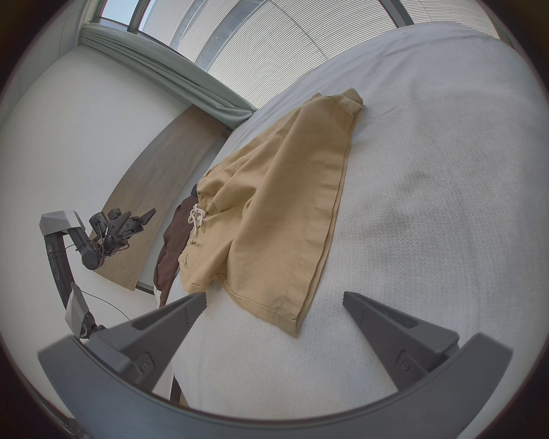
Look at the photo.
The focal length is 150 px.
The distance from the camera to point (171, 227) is 51.2 cm.
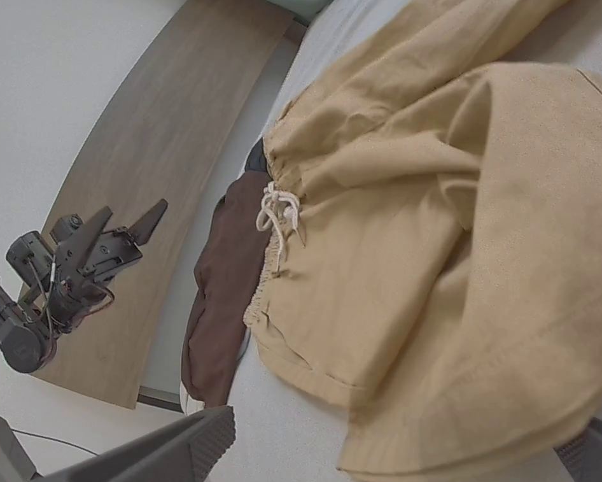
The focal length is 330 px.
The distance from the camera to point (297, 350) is 26.4 cm.
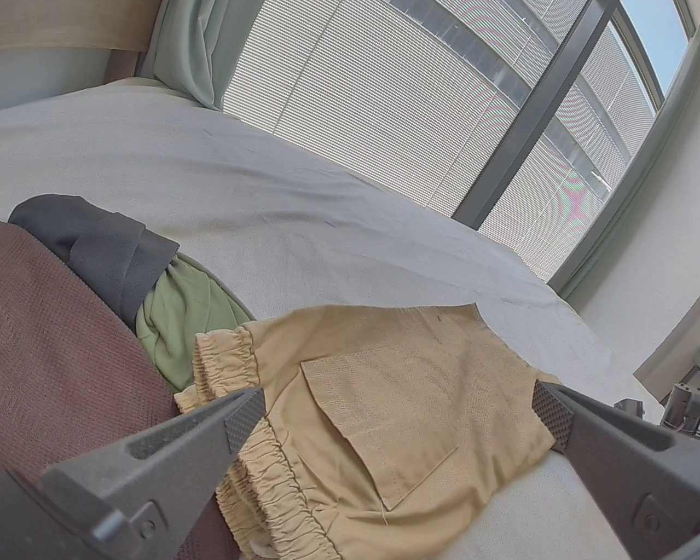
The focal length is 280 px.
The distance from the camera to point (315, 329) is 23.7 cm.
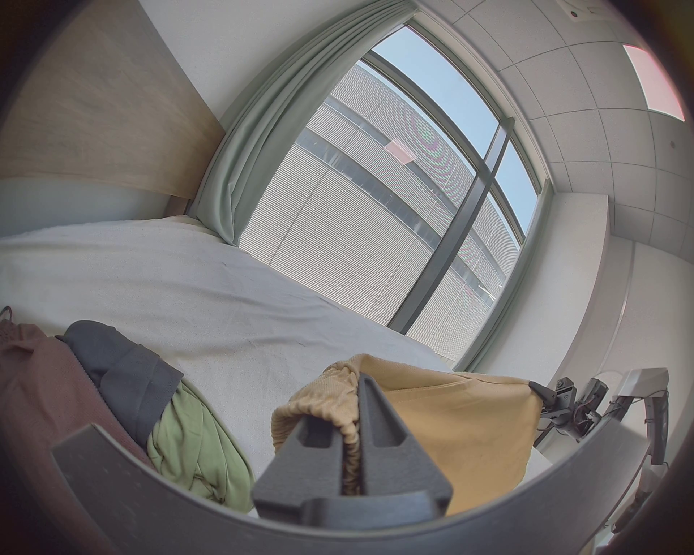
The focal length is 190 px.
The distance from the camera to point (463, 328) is 167.0 cm.
